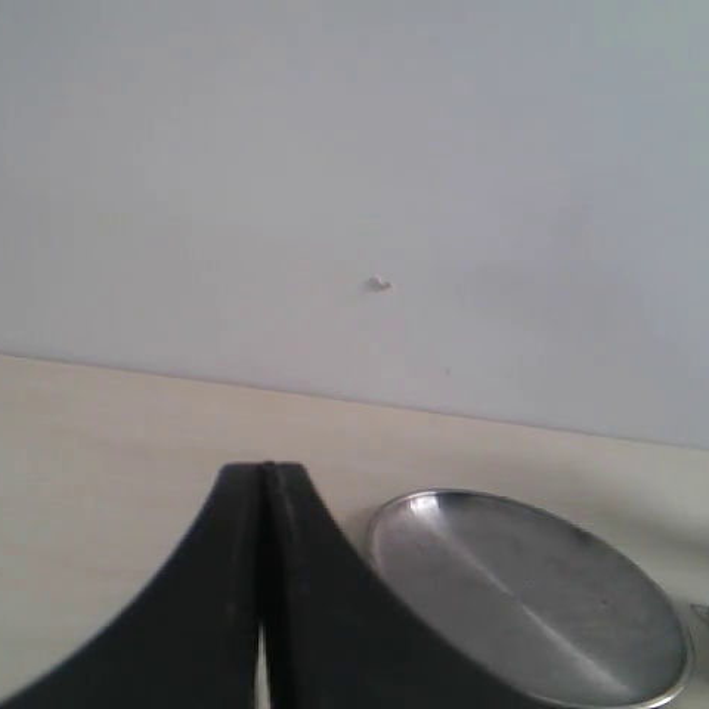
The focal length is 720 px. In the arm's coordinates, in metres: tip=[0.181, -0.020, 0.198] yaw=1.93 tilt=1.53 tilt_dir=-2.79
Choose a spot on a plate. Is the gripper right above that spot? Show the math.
Plate: pixel (531, 590)
Where the gripper would land: below the image
Offset right in the image ≈ 0.214 m
Offset up in the image ≈ 0.272 m
Image right, in the arm's axes = (cos(yaw), sin(yaw)) = (cos(1.93), sin(1.93)) = (-0.352, 0.936)
Image up, in the arm's axes = (-sin(yaw), cos(yaw)) = (-0.936, -0.352)
Move = offset right × image right + offset up × image up = 0.214 × (-0.352, 0.936) + 0.272 × (-0.936, -0.352) = (-0.330, 0.105) m
Target = tip + move = (0.181, -0.020) + (-0.330, 0.105) = (-0.149, 0.085) m
Distance to move = √((-0.330)² + 0.105²) = 0.346 m
Lined up (within 0.02 m)? 0.346 ≥ 0.02, so no
